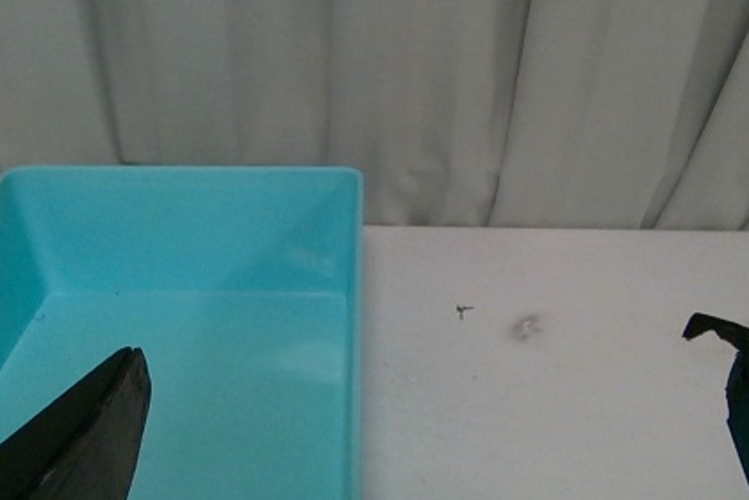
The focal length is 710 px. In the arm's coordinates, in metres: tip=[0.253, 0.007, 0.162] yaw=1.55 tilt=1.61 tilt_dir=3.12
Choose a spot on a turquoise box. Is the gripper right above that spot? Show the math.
Turquoise box: pixel (327, 302)
Where the gripper would land: below the picture
Gap right in the picture ≈ -0.025 m
Gap up in the picture ≈ 0.346 m
Picture right, in the arm's axes = (cos(yaw), sin(yaw)) = (cos(1.55), sin(1.55)) = (0.021, 1.000)
Picture up, in the arm's axes = (-sin(yaw), cos(yaw)) = (-1.000, 0.021)
Move = gap right * picture right + gap up * picture up = -0.025 * (0.021, 1.000) + 0.346 * (-1.000, 0.021) = (-0.347, -0.018) m
New position = tip + move = (0.253, 0.007) + (-0.347, -0.018) = (-0.094, -0.011) m
Length of the move = sqrt((-0.347)^2 + (-0.018)^2) = 0.347 m
Lined up (within 0.02 m)? 0.347 >= 0.02, so no
